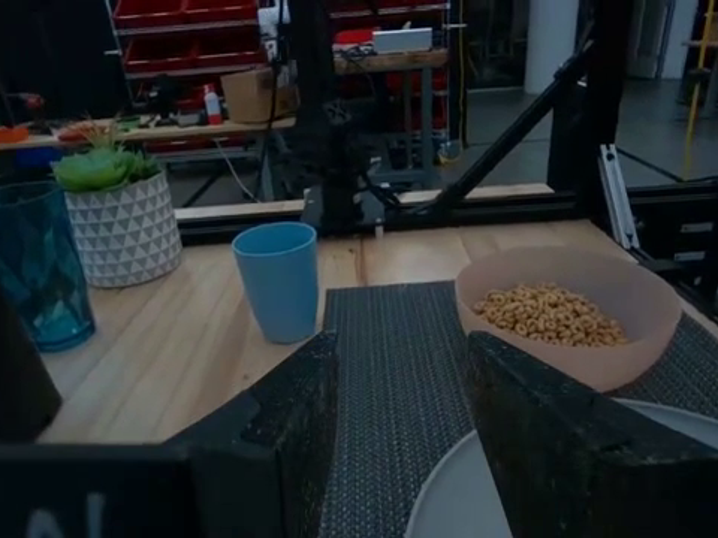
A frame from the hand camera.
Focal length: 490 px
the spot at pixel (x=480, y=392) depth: 0.096 metres
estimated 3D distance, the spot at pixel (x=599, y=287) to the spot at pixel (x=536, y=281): 0.057 metres
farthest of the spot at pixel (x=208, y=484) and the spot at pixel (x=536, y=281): the spot at pixel (x=536, y=281)
